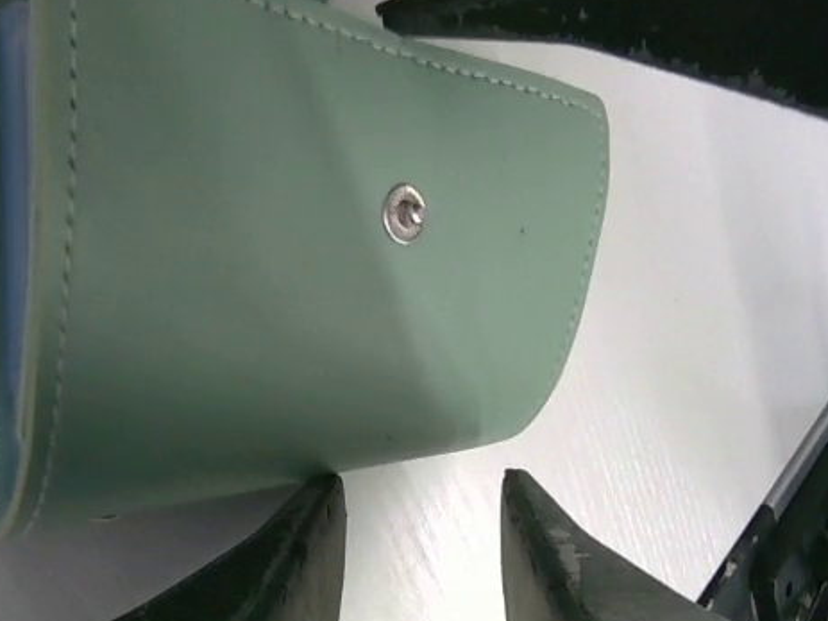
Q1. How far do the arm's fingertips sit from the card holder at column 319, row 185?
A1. ~66 mm

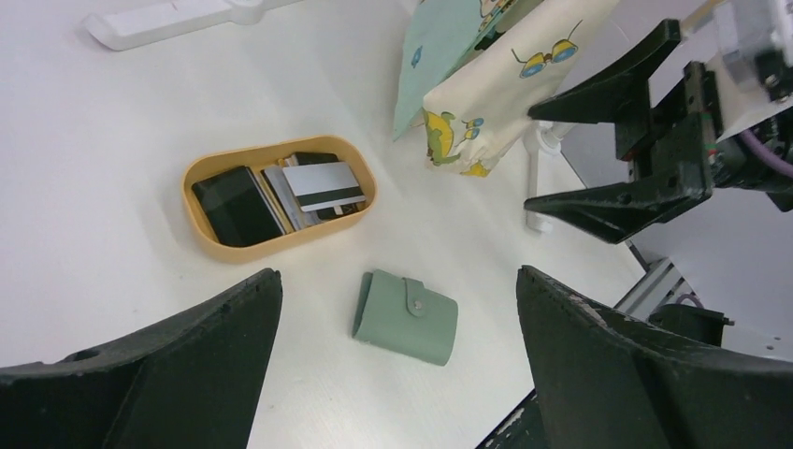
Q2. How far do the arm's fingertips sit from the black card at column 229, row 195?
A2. ~294 mm

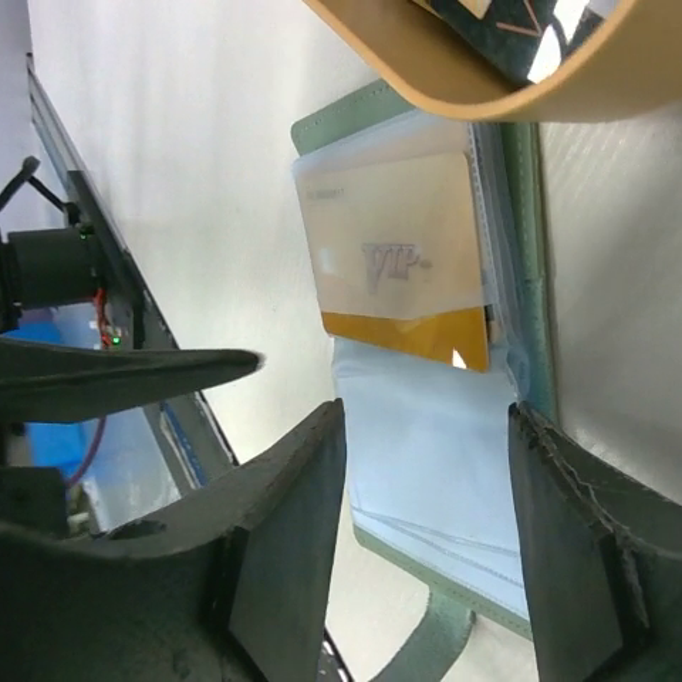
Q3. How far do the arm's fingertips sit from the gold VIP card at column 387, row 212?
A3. ~59 mm

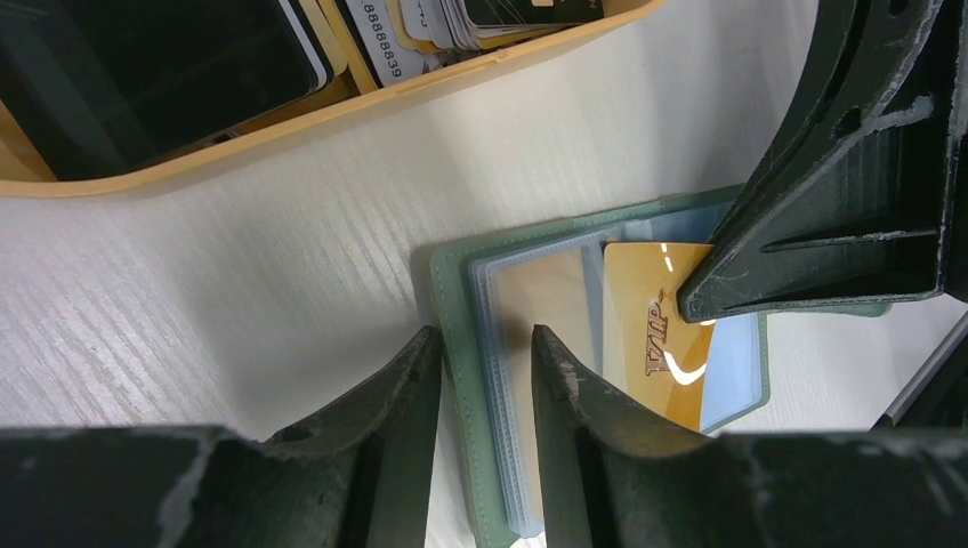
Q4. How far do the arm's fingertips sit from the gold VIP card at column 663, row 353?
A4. ~76 mm

